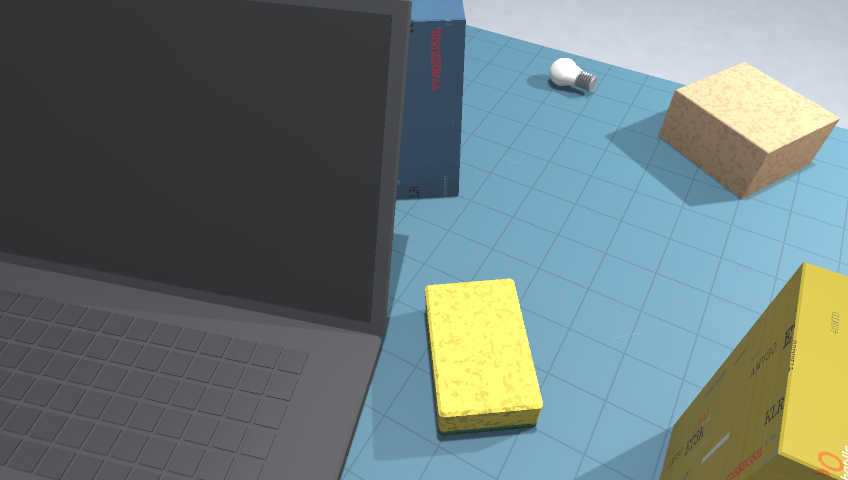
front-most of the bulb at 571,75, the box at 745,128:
The box.
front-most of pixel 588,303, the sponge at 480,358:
The sponge at 480,358.
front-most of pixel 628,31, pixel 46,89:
Pixel 46,89.
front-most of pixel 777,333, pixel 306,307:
Pixel 777,333.
